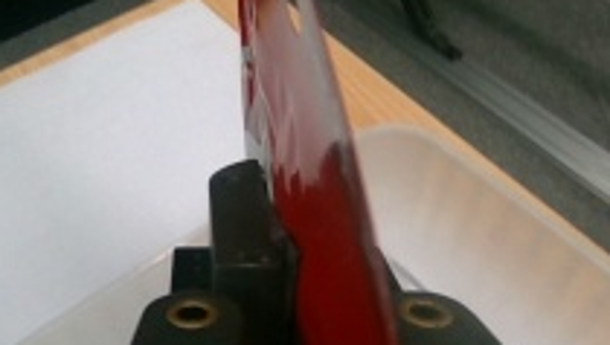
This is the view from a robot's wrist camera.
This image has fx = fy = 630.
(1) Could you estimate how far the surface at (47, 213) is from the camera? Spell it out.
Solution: Thirty-six centimetres.
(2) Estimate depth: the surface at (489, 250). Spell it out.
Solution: Twenty-eight centimetres.
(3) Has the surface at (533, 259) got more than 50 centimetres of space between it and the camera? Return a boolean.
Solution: False
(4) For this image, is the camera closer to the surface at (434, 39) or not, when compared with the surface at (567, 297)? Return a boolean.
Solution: False
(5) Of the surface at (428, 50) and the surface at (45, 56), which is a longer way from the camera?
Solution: The surface at (428, 50).
